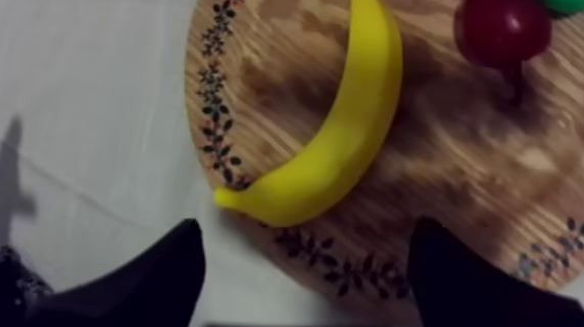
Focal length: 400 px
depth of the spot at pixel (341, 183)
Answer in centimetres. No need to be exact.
Estimated at 20 centimetres.
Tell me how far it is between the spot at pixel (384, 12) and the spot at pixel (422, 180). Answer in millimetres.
Best guess: 93 millimetres.
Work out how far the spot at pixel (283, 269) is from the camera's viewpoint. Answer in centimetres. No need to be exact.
The depth is 23 centimetres.
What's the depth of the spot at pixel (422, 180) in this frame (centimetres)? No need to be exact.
Roughly 21 centimetres from the viewpoint.
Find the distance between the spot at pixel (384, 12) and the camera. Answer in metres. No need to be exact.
It's roughly 0.19 metres from the lens.
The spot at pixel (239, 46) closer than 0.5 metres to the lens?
Yep
